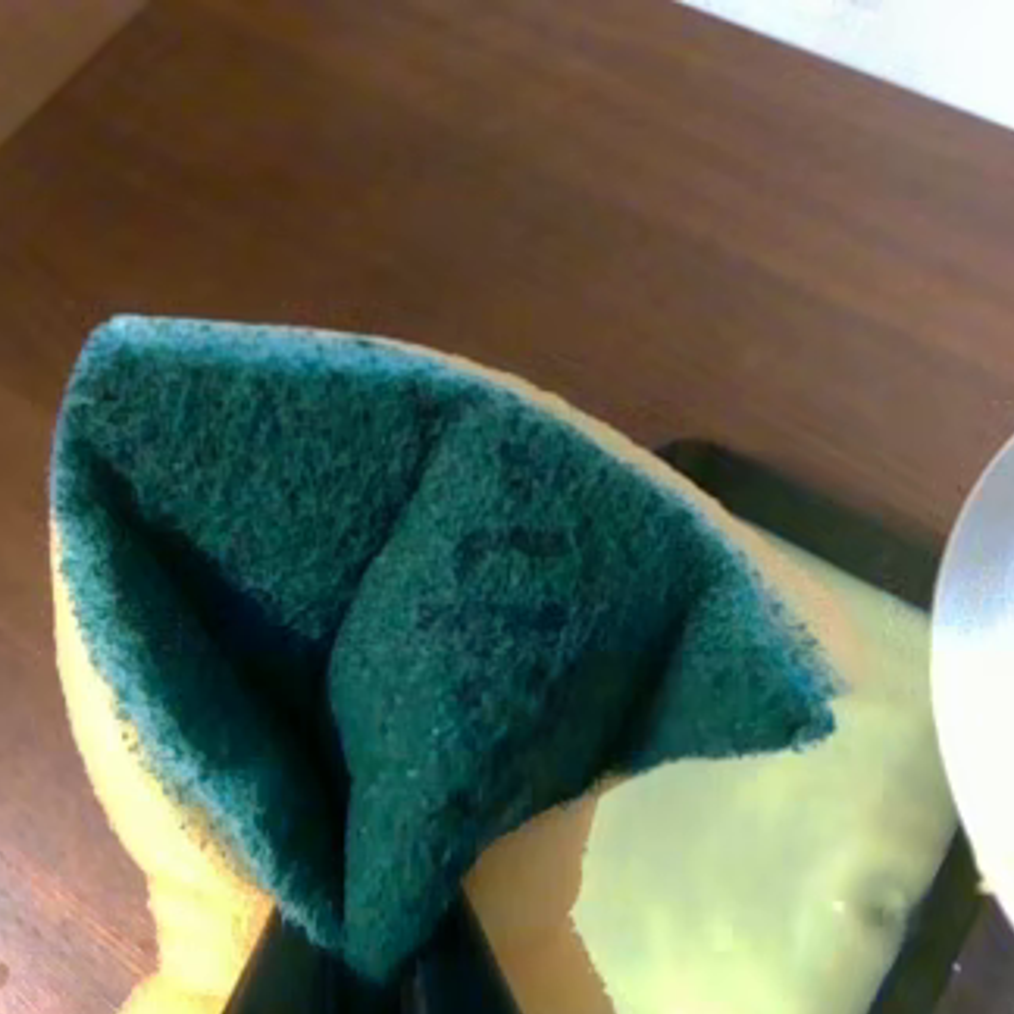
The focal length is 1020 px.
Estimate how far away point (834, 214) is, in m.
0.538
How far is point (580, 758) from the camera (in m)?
0.087
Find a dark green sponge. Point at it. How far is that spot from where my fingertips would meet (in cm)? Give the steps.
Where the fingertips would meet: at (374, 925), depth ~ 9.5 cm
Dark green sponge: at (420, 621), depth ~ 8.4 cm
Forward = object depth - fingertip depth = 8.4 - 9.5 = -1.1 cm
Right of the fingertips ~ 0.4 cm
Down from the fingertips ~ -2.9 cm
Distance = sqrt(forward**2 + right**2 + down**2) = sqrt((-1.1)**2 + 0.4**2 + (-2.9)**2) = 3.1 cm
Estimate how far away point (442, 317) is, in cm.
53.9
